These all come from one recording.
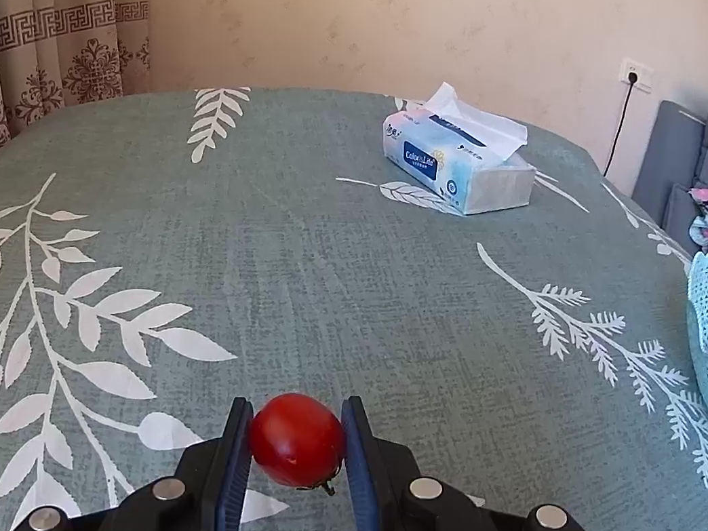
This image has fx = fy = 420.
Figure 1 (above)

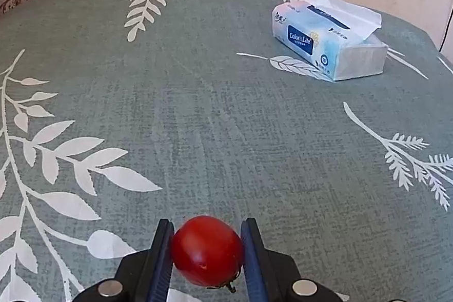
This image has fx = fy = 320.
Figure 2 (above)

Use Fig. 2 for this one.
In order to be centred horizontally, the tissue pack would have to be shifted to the left.
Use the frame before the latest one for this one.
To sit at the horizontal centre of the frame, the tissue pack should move left.
